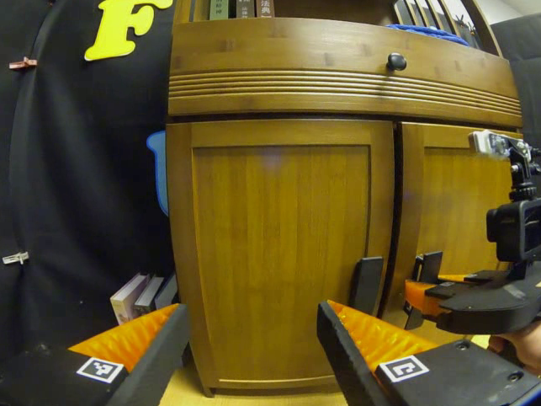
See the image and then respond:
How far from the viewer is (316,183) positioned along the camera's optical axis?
1.019ft

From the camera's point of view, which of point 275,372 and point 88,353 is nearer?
point 88,353

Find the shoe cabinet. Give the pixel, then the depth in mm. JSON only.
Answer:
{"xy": [279, 251], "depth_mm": 327}

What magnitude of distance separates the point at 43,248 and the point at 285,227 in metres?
0.849

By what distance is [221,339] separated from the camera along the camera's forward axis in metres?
0.354

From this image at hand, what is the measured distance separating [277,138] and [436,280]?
0.294 m

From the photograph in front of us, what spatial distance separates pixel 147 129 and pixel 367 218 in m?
0.630

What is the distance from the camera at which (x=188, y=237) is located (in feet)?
1.025

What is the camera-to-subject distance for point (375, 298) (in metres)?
0.307

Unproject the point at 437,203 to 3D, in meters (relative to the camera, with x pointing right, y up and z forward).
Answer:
(0.222, -0.006, 0.308)

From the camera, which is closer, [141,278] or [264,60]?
[264,60]

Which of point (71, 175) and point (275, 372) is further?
point (71, 175)

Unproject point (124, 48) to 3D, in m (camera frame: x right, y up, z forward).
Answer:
(-0.439, 0.523, 0.597)

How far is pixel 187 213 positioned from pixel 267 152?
125 millimetres

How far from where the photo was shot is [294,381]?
1.240ft

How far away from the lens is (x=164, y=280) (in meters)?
0.592

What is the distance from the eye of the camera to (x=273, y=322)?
35.0 centimetres

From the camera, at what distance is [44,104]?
57.0 cm
